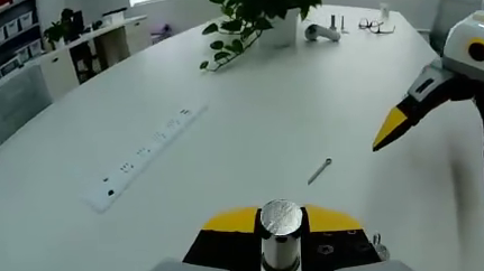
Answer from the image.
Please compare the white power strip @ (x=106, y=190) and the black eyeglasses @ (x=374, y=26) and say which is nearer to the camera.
Of the black eyeglasses @ (x=374, y=26) and the white power strip @ (x=106, y=190), the one nearer the lens is the white power strip.
